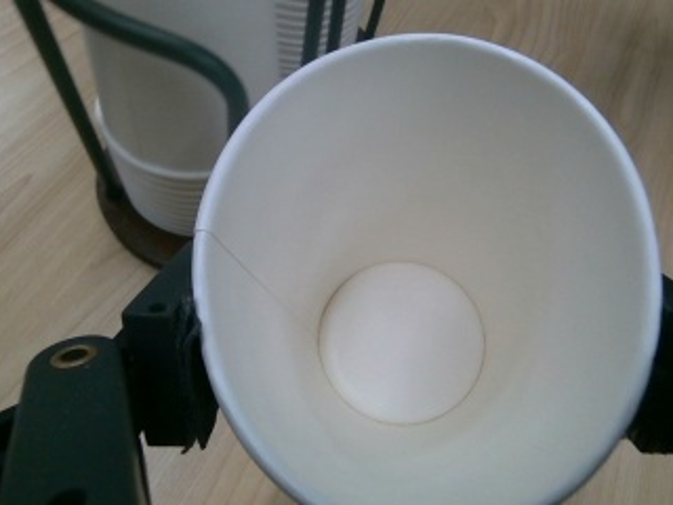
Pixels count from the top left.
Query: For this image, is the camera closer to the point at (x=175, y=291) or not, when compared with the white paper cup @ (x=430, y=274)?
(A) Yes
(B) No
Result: (A)
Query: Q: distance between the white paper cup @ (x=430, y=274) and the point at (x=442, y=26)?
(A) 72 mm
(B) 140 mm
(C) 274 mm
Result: (C)
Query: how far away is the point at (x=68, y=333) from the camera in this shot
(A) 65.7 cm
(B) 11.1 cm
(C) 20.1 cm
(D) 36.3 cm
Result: (C)
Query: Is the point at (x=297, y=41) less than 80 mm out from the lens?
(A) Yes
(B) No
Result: (B)
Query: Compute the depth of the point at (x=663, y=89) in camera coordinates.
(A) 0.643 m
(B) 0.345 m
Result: (B)
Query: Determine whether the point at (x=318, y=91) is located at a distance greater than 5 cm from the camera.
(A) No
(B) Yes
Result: (B)
